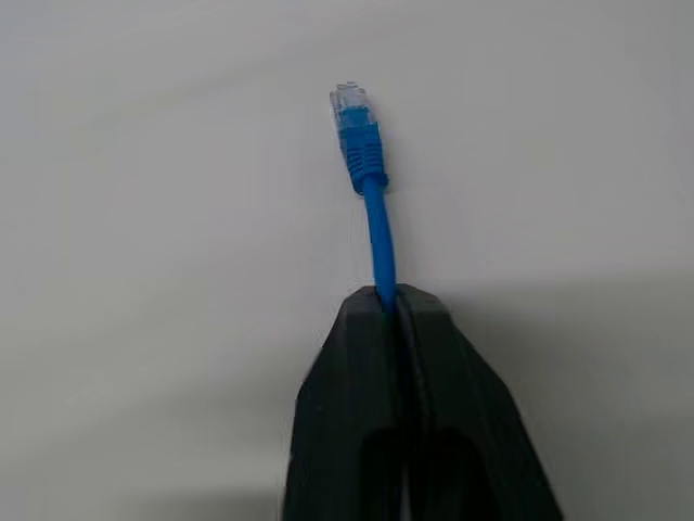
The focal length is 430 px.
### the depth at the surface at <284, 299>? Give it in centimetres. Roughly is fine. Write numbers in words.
eleven centimetres

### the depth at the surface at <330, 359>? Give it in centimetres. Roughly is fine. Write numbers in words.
seven centimetres

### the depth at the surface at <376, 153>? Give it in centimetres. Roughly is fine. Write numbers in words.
eleven centimetres

